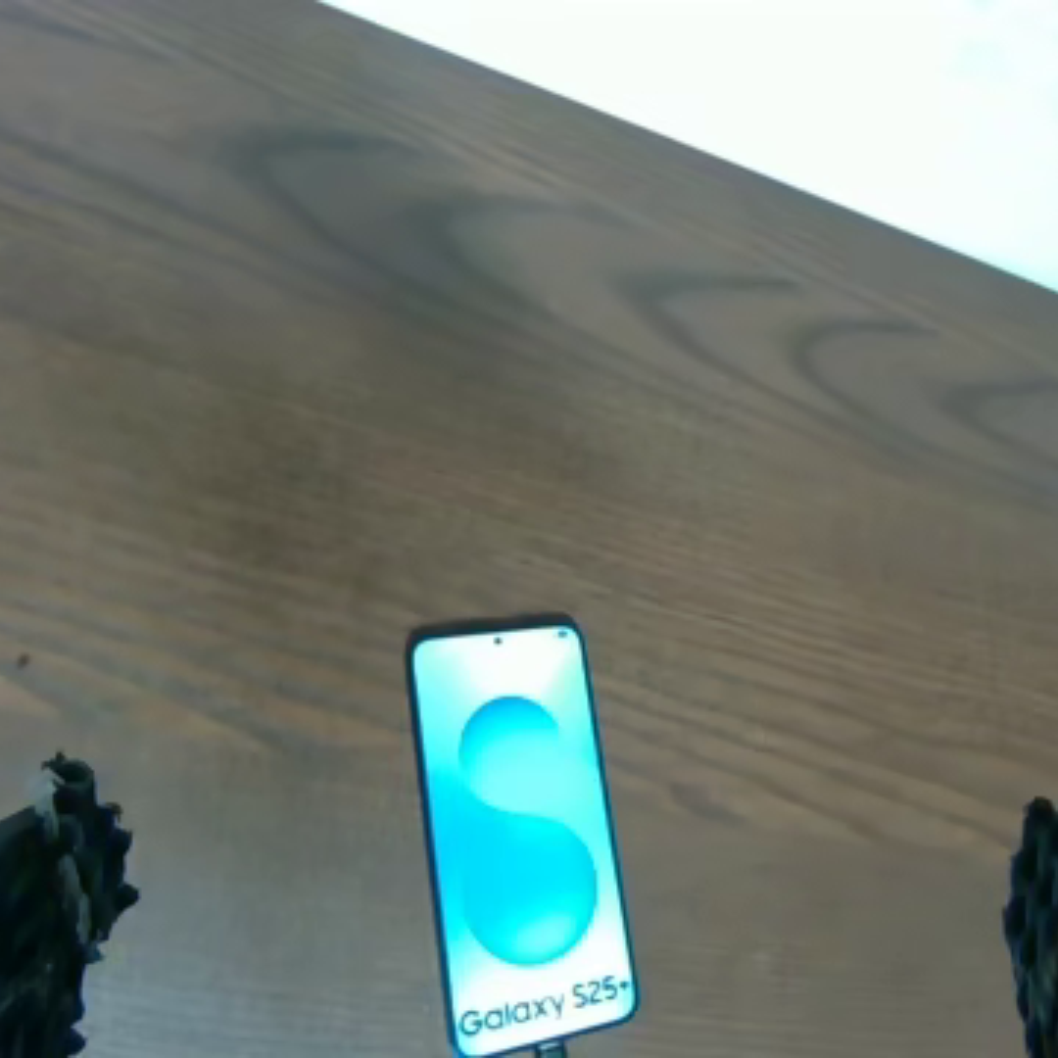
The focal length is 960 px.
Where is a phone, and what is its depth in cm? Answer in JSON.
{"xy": [515, 794], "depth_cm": 37.8}
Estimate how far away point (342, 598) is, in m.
0.382
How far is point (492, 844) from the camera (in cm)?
36.9
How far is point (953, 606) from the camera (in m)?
0.497
